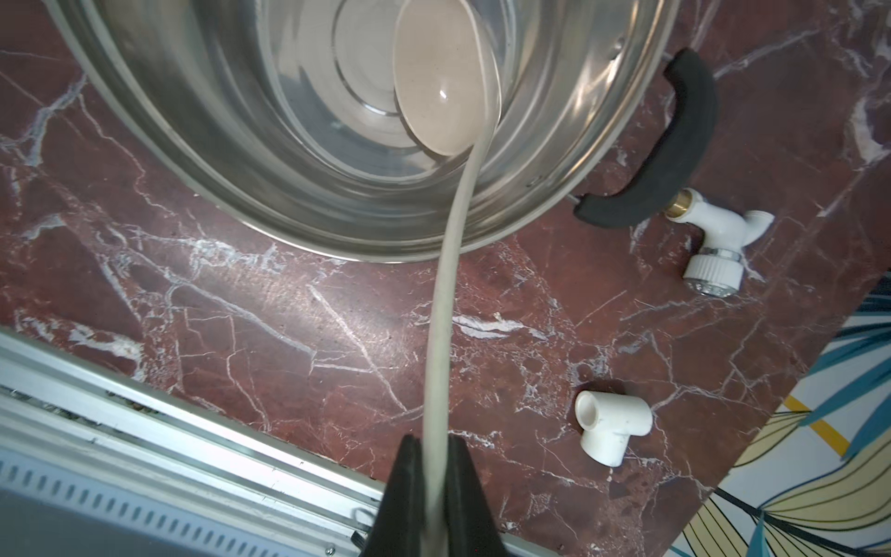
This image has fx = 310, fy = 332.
<question>Looking at this photo, is the small white pipe T-fitting at (614, 416) or the black pot handle farther from where the picture was taken?</question>
<answer>The small white pipe T-fitting</answer>
<question>Determine whether the small white pipe T-fitting at (614, 416) is wider than 1 inch.</question>
<answer>Yes</answer>
